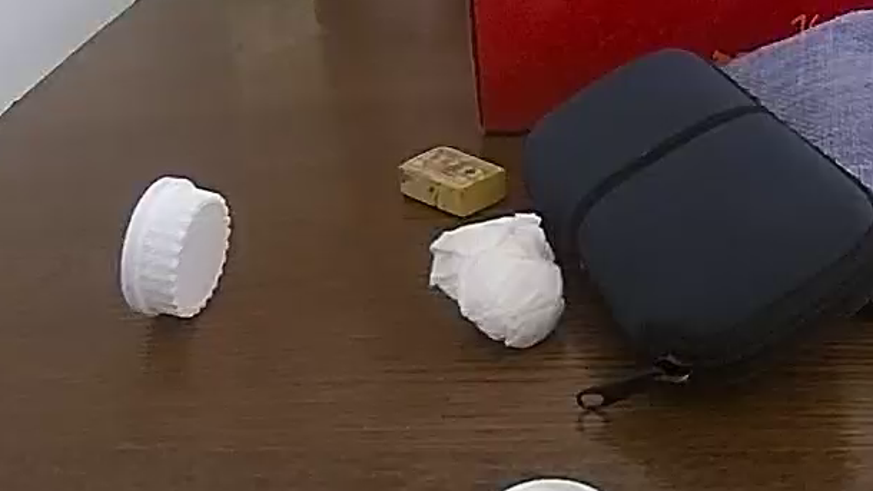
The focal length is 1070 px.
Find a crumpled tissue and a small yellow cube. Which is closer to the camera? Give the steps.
Crumpled tissue: pixel (498, 279), depth ~ 28.4 cm
Small yellow cube: pixel (451, 178), depth ~ 35.3 cm
Depths: 28.4 < 35.3
Answer: crumpled tissue
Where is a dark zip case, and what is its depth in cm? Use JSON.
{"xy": [699, 214], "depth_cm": 27.0}
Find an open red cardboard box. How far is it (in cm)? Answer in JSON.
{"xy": [641, 27], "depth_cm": 37.0}
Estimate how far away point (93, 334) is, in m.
0.313
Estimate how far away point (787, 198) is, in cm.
26.0
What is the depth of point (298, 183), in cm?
38.5
